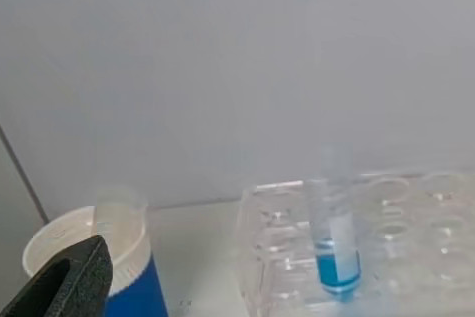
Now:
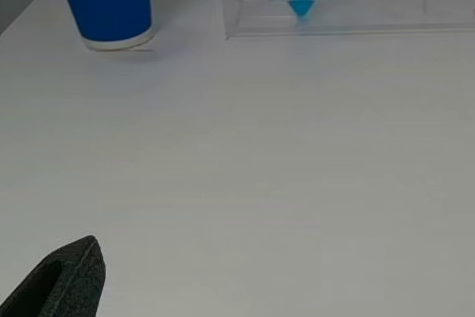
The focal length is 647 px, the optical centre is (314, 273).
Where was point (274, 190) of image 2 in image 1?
out of view
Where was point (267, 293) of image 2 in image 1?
out of view
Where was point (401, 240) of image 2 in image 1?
out of view
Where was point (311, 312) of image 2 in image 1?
out of view
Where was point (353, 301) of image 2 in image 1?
out of view
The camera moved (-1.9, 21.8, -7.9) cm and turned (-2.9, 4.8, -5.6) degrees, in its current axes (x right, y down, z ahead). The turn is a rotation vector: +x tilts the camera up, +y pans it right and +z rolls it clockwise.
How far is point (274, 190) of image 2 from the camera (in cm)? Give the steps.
Same point in image 1: out of view, so can't triangulate
Estimated depth ≈ 36.3 cm
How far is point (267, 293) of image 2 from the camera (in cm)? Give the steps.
Same point in image 1: out of view, so can't triangulate
Estimated depth ≈ 30.2 cm
